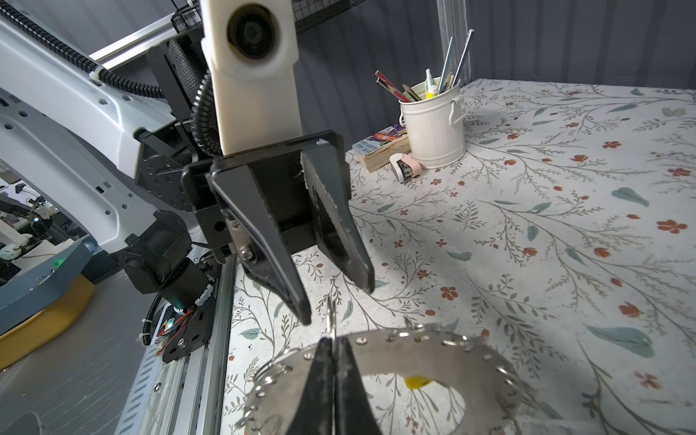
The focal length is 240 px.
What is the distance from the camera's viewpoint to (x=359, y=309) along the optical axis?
286mm

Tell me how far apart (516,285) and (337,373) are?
241 millimetres

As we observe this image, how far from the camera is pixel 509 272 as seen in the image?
249 millimetres

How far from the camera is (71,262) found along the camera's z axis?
21.66 inches

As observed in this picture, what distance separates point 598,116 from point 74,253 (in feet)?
3.452

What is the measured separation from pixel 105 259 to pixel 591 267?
0.966 m

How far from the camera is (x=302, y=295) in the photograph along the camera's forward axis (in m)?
0.094

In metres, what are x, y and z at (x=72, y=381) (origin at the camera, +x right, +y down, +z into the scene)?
(-0.423, 0.257, 0.392)

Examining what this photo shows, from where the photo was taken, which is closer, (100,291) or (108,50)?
(108,50)

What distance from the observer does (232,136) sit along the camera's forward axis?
14.7 cm

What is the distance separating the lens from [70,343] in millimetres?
481

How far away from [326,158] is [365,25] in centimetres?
61.2

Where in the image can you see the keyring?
[414, 350]

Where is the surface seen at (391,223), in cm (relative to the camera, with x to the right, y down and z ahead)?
(8.6, 1.6, 37.4)

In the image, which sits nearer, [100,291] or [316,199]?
[316,199]

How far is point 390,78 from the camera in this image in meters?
0.669

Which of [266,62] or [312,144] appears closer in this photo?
[266,62]

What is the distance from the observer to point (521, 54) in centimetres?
53.8
